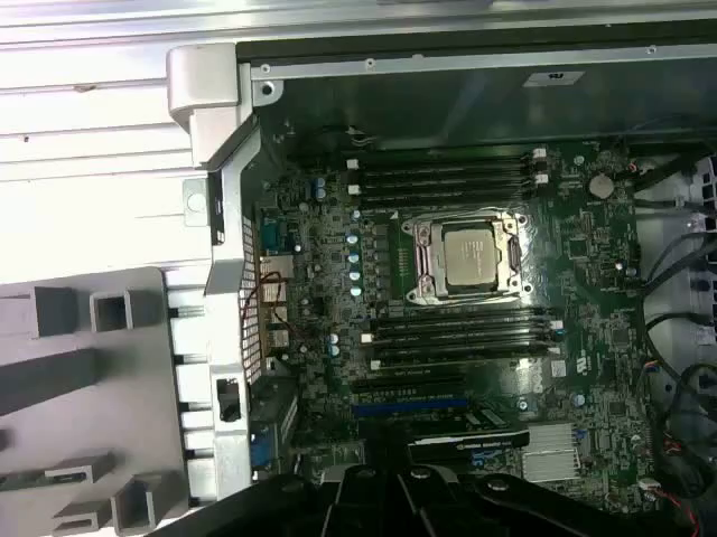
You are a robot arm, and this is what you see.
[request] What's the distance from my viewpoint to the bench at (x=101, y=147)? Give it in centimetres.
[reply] 37.5
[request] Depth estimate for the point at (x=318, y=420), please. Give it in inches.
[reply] 13.8
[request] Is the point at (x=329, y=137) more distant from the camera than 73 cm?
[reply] No
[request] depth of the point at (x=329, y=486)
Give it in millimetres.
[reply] 115
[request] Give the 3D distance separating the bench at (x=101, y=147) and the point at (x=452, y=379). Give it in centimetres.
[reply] 35.3
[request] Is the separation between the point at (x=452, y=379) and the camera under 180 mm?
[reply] No
